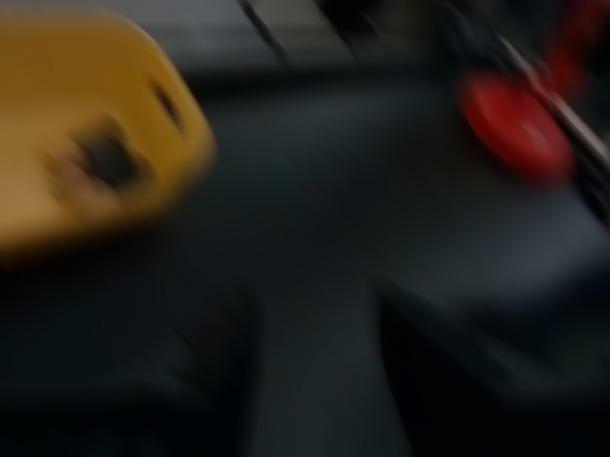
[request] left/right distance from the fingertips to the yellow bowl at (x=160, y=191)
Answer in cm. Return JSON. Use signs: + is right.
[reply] {"right_cm": -6.8}
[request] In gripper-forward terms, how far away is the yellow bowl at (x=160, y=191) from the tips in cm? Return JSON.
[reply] {"answer_cm": 10.8}
